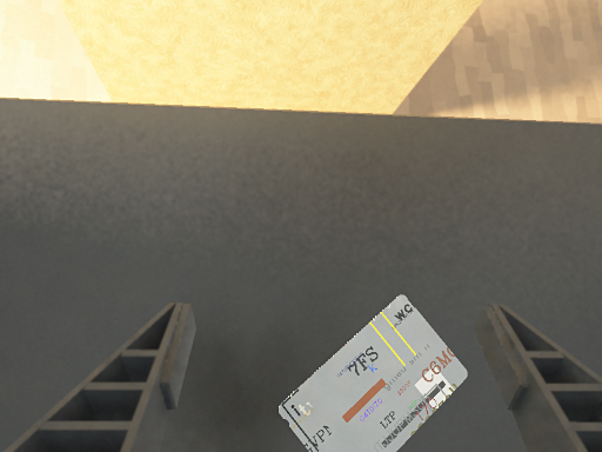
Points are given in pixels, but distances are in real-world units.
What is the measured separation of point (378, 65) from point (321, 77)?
0.114 metres

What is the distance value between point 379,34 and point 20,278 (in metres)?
0.703

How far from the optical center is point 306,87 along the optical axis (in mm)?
902

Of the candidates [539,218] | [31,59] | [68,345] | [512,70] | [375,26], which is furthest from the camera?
[512,70]

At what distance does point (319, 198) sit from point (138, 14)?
1.984ft

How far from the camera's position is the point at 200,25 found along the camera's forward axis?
0.698m

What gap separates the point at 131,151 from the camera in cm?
21.5

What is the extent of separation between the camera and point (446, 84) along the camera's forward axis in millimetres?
1154

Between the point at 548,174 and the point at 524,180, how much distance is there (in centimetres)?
1.7

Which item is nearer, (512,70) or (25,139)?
(25,139)

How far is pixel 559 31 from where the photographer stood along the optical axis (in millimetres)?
1260

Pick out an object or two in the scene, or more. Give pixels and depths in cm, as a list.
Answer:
- card (375,386): 21.0 cm

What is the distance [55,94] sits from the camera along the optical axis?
972 mm

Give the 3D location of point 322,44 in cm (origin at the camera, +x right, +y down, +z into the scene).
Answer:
(3.9, -32.5, 75.9)

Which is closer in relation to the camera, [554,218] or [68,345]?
[68,345]

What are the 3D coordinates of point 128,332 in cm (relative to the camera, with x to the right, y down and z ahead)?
(-8.0, 4.9, 19.7)

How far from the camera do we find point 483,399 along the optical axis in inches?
8.61

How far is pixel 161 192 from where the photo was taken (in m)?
0.214
